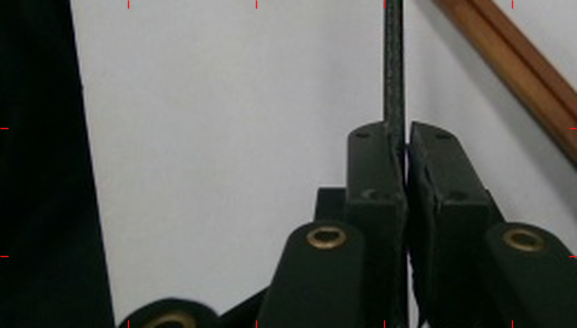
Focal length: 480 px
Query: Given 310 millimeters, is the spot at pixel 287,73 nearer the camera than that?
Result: Yes
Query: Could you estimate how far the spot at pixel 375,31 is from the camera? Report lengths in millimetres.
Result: Roughly 165 millimeters
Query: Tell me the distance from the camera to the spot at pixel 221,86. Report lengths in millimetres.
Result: Roughly 170 millimeters
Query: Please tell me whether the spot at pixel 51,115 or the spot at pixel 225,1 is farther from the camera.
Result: The spot at pixel 51,115
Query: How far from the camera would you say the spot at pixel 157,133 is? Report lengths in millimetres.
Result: Roughly 168 millimeters
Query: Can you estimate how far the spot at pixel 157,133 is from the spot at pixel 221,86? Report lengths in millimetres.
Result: Roughly 26 millimeters
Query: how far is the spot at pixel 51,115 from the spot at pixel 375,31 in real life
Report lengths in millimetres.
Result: Roughly 204 millimeters
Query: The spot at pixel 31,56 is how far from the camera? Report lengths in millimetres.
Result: Roughly 295 millimeters
